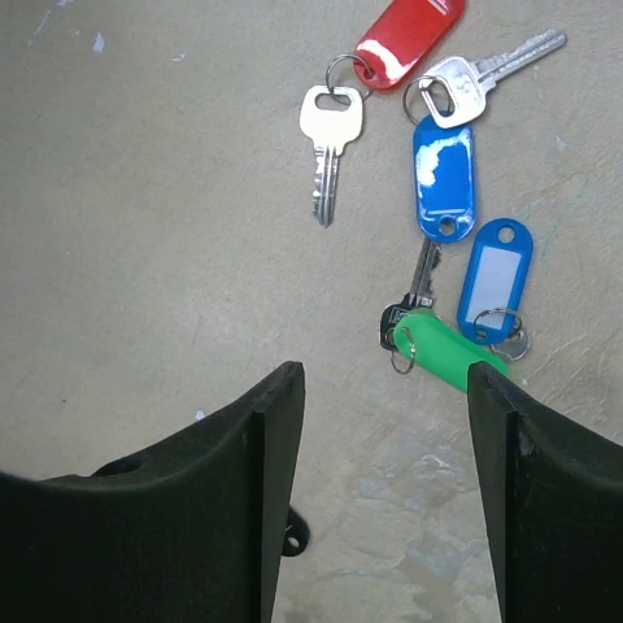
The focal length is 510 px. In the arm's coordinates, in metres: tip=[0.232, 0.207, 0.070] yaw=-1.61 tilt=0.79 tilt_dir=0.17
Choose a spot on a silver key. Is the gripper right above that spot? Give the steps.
Silver key: pixel (467, 81)
Where the gripper would land: (412, 343)
Offset right in the image ≈ 0.019 m
Offset up in the image ≈ 0.097 m
Image right, in the arm's axes = (cos(yaw), sin(yaw)) = (cos(-1.61), sin(-1.61)) = (-0.039, -0.999)
Image up, in the arm's axes = (-sin(yaw), cos(yaw)) = (0.999, -0.039)
Move = offset right × image right + offset up × image up = 0.019 × (-0.039, -0.999) + 0.097 × (0.999, -0.039) = (0.096, -0.023) m
Goal = tip + move = (0.232, 0.207) + (0.096, -0.023) = (0.328, 0.184) m
Distance to move = √(0.096² + (-0.023)²) = 0.099 m
Lined up (within 0.02 m)? 0.099 ≥ 0.02, so no
